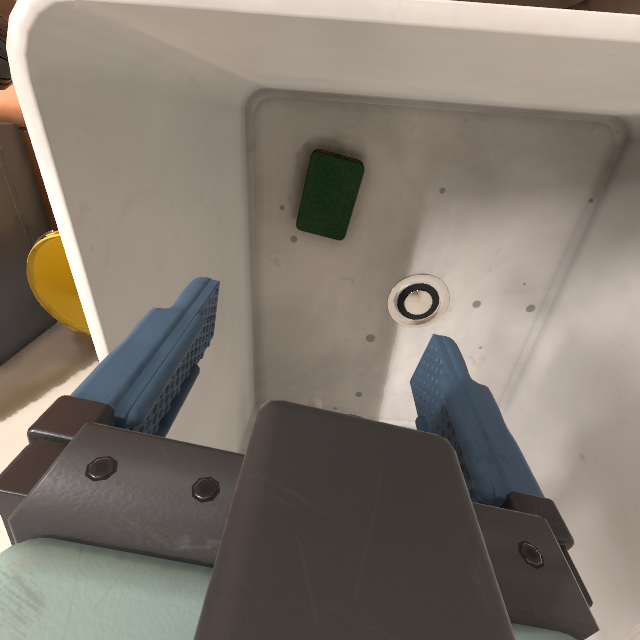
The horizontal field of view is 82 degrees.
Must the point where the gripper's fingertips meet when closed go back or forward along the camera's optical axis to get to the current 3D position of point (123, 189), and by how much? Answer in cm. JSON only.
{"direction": "forward", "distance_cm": 6.2}

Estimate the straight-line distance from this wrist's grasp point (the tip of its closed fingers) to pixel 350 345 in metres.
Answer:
0.43

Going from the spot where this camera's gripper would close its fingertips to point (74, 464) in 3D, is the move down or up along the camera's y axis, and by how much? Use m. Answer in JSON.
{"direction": "down", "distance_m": 0.018}

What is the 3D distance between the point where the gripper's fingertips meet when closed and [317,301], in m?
0.39

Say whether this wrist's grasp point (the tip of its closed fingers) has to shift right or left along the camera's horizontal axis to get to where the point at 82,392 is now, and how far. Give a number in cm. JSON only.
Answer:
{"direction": "left", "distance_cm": 5.6}

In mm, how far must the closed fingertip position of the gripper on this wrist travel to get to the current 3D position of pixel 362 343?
432

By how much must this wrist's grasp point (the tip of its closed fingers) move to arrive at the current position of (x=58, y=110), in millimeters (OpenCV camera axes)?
(-120, -102, 9)

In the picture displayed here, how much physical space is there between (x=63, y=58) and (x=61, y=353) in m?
1.07

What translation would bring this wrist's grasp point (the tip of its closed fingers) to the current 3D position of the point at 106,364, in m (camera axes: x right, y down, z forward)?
(-0.056, 0.005, -0.064)

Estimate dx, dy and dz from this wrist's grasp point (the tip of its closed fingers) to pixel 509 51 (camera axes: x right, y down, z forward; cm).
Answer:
(8.4, -12.6, 0.4)

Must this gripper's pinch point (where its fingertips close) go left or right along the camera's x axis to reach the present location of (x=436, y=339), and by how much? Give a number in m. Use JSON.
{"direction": "right", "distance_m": 0.048}

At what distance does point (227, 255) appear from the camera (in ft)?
1.38

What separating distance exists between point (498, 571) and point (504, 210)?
488mm

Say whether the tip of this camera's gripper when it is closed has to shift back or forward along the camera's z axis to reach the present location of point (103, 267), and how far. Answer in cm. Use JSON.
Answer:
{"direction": "forward", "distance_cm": 5.2}

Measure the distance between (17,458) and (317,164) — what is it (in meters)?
0.41

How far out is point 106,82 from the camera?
0.638 feet

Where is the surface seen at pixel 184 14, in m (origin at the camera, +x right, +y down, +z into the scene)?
(-0.054, -0.122, 0.145)

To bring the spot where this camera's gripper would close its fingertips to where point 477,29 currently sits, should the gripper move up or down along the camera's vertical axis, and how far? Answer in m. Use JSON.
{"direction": "up", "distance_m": 0.114}

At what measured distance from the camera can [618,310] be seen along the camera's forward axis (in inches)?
16.25

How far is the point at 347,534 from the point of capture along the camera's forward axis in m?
0.04
